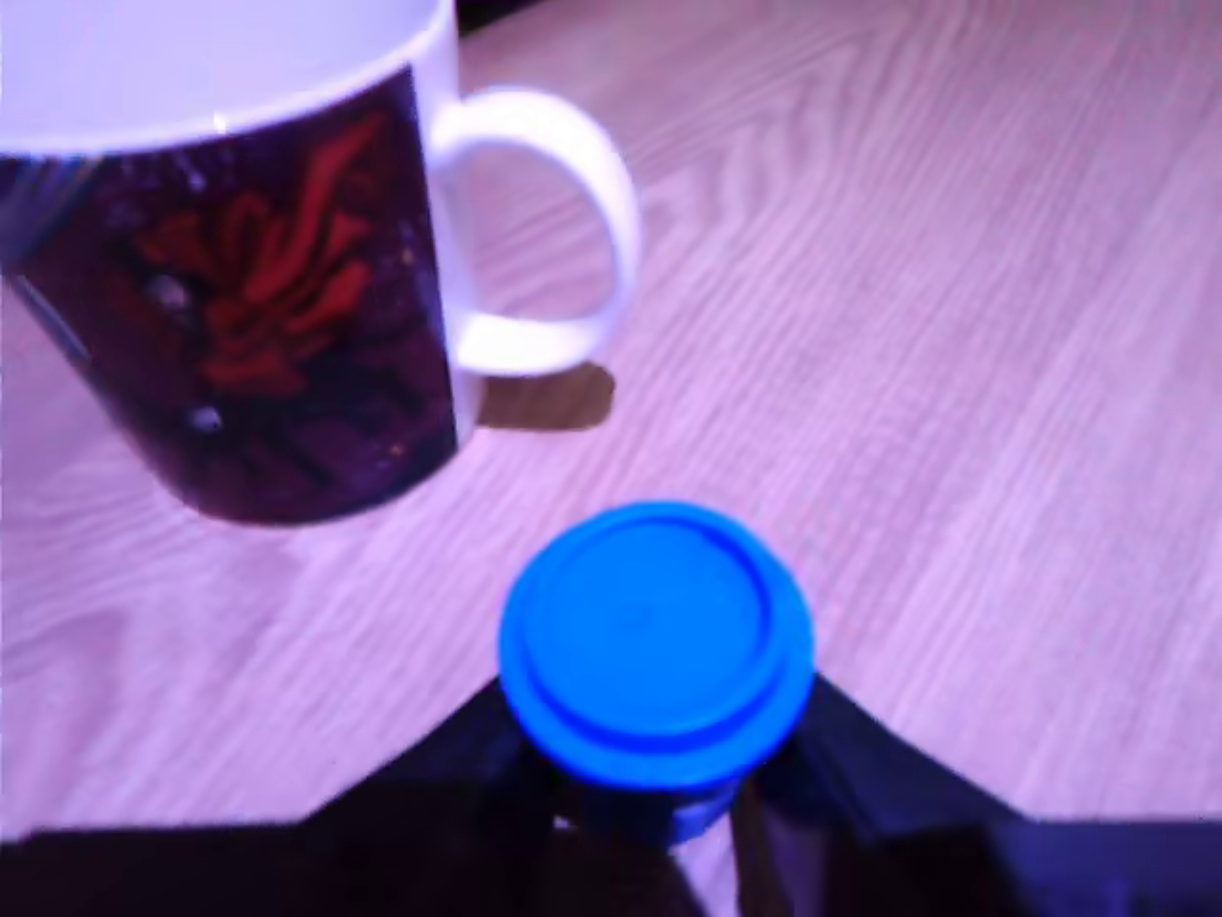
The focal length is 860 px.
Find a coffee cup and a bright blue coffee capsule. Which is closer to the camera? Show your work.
Coffee cup: at (251, 308), depth: about 12.4 cm
Bright blue coffee capsule: at (657, 640), depth: about 8.6 cm
Depths: 8.6 < 12.4
Closer to the camera: bright blue coffee capsule
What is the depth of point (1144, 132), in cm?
25.8
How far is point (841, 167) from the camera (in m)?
0.25
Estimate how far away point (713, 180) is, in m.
0.25
